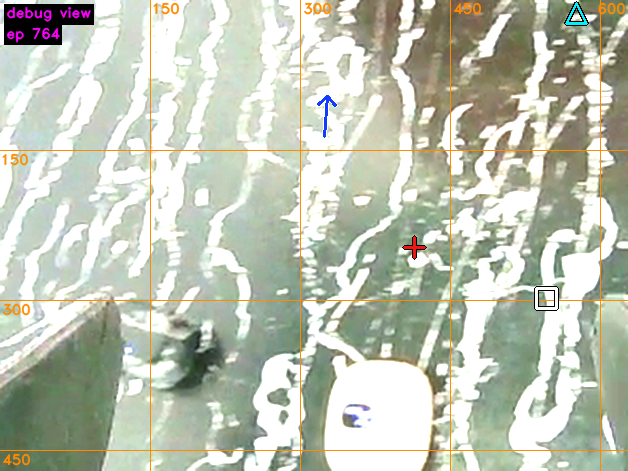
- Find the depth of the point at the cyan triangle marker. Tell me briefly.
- Roughly 42.6 centimetres.
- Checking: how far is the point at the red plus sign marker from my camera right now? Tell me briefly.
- Roughly 41.7 centimetres from the viewpoint.
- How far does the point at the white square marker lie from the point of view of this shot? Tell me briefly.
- Somewhere near 37.7 centimetres.
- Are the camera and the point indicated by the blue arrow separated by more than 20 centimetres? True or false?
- true
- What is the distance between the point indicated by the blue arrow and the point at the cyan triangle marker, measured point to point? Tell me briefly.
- Around 14.4 centimetres.
